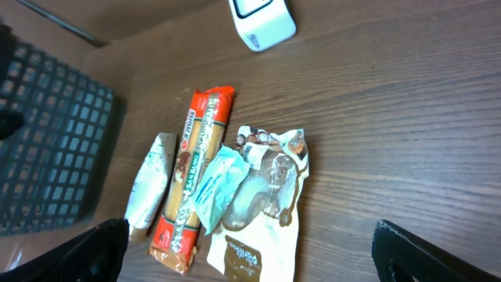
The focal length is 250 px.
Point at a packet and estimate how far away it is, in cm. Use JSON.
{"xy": [227, 171], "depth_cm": 37.6}
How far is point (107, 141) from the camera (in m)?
0.632
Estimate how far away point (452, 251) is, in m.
0.250
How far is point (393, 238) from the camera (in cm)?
8.1
